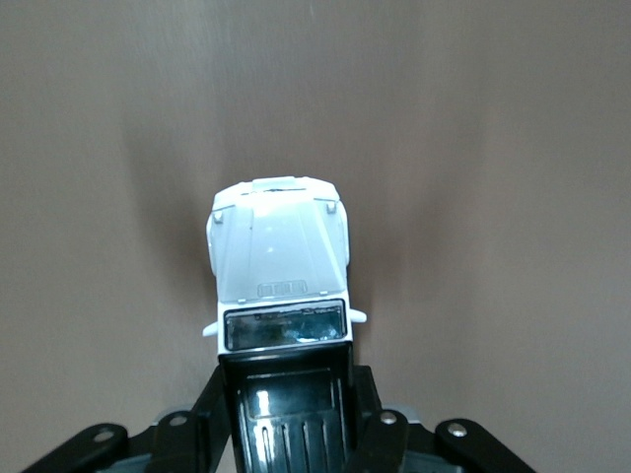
Q1. How far from the camera would you say the jeep at pixel column 281, row 271 is? A rough figure will do. Not visible? Then just say "not visible".
A1. 14 centimetres

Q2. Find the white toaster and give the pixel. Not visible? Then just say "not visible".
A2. not visible

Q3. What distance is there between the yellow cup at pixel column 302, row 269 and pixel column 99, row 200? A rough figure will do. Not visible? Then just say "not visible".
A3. not visible

Q4. I'd like the distance from the camera to pixel column 187, row 174. A rough figure will do.
A4. 15 centimetres

